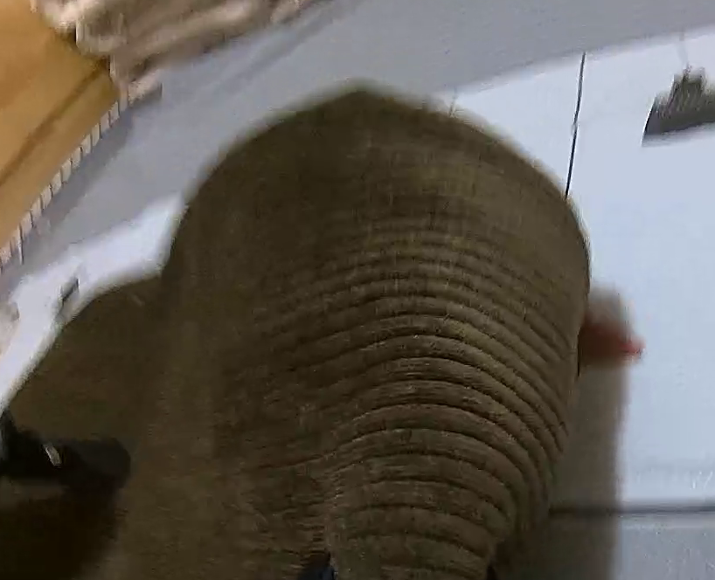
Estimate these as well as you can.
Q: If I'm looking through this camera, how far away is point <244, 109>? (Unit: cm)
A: Approximately 76.3 cm.
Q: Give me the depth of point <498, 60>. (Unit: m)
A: Approximately 0.493 m.
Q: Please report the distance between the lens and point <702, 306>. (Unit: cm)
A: Approximately 22.6 cm.
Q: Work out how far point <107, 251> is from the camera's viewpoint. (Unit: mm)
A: Approximately 709 mm.
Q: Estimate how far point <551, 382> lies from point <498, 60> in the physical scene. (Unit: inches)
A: Approximately 16.3 in.
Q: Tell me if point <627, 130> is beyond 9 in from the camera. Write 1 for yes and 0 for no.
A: 1
